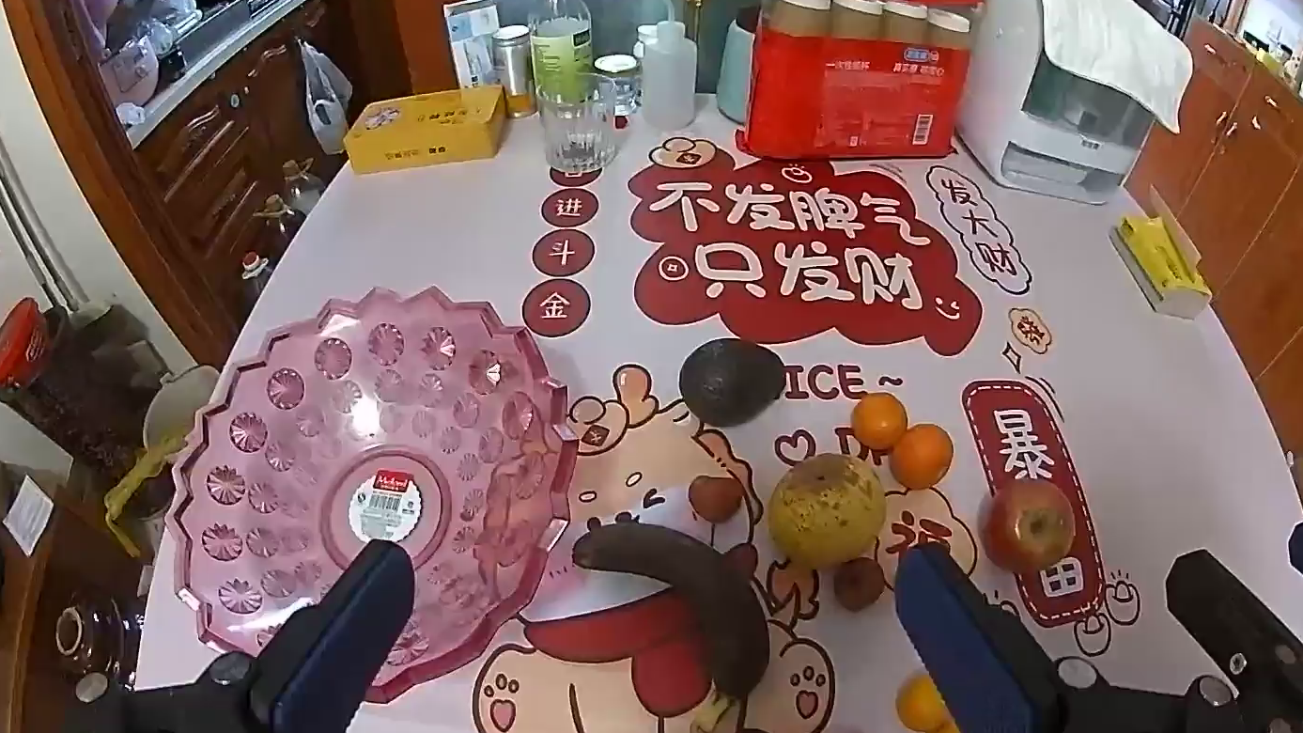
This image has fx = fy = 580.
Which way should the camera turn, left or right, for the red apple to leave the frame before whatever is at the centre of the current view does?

left

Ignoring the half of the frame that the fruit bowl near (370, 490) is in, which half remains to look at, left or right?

right

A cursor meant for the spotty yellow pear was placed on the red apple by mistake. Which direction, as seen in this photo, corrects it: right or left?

left

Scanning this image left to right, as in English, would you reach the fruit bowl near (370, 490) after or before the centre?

before

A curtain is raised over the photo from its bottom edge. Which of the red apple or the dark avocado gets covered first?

the red apple

